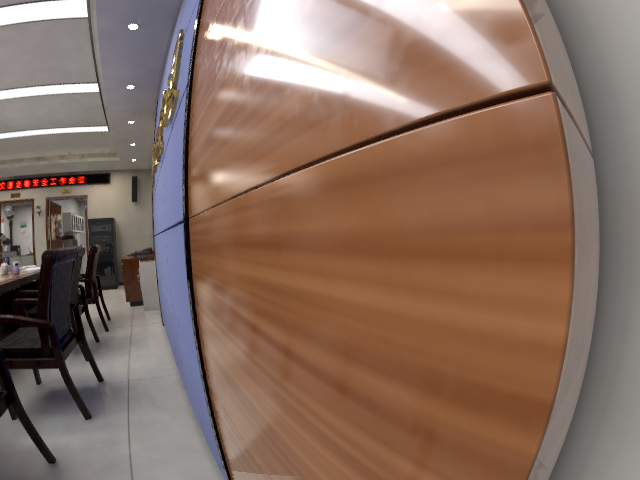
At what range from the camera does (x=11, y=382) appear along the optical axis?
0.703 metres

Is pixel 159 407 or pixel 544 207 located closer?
pixel 544 207

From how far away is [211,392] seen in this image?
677 mm

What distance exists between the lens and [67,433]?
990 millimetres

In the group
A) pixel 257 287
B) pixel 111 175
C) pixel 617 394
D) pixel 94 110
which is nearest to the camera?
pixel 617 394

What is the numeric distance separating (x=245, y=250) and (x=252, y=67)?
0.706 feet

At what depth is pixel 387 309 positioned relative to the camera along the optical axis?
15.5cm

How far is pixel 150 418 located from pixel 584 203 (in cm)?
196.2

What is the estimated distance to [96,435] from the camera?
3.477ft

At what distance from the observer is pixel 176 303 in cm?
118.1

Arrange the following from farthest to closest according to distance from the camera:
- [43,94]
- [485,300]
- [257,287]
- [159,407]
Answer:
[43,94] > [159,407] > [257,287] > [485,300]

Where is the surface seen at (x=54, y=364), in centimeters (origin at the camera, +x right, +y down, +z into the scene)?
(-147.4, 69.1, 110.8)

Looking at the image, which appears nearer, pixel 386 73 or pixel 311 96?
pixel 386 73

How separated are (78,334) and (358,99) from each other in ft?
7.722

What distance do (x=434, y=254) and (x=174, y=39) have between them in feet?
7.610

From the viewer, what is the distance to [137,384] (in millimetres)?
1717

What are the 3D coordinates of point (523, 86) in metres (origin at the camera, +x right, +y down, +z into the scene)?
(0.076, -0.057, 0.084)

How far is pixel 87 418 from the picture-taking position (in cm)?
116.7

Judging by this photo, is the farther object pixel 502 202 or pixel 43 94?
pixel 43 94

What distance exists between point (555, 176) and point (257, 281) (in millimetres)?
282

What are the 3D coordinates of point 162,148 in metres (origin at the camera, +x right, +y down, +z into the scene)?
(-0.898, -0.522, 1.504)

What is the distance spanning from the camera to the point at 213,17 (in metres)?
0.519
